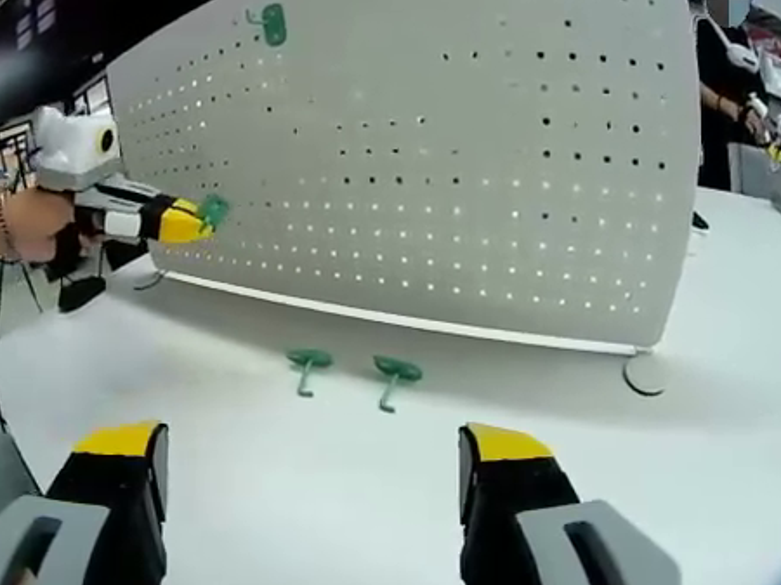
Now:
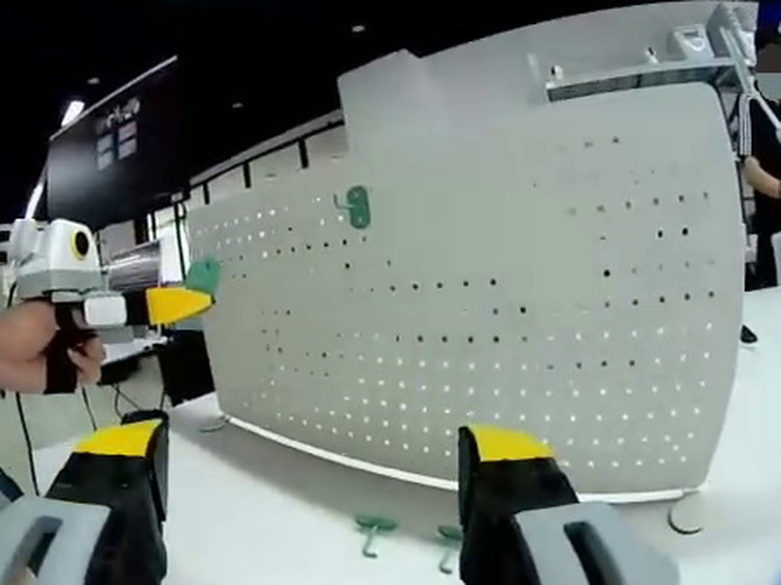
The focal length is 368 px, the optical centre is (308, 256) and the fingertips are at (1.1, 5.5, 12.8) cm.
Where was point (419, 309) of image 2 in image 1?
[344, 150]
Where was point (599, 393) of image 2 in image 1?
[539, 246]
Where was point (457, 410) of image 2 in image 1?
[390, 255]
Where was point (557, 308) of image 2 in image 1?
[492, 153]
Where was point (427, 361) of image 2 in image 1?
[355, 204]
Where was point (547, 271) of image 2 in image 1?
[479, 109]
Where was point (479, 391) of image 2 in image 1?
[412, 235]
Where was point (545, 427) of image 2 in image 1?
[482, 276]
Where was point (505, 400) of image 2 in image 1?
[439, 245]
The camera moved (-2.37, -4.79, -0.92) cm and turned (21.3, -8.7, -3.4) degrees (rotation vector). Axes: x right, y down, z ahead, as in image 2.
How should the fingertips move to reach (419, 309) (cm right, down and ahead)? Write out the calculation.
Same point in image 1: (344, 150)
Lens distortion: too large to triangulate
Estimated depth ≈ 34.2 cm
Right of the camera ≈ 10.7 cm
Down from the camera ≈ 5.1 cm
From the fingertips = (right, down, depth) - fingertips = (10.7, 5.1, 34.2) - (1.1, 5.5, 12.8) = (9.6, -0.4, 21.4) cm
Is that point where the fingertips would close? no
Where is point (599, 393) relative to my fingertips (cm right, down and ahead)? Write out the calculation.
Same point in image 1: (539, 246)
Lens distortion: too large to triangulate
Estimated depth ≈ 22.5 cm
Right of the camera ≈ 25.0 cm
Down from the camera ≈ 11.7 cm
From the fingertips = (right, down, depth) - fingertips = (25.0, 11.7, 22.5) - (1.1, 5.5, 12.8) = (23.9, 6.2, 9.7) cm
Is that point where the fingertips would close? no
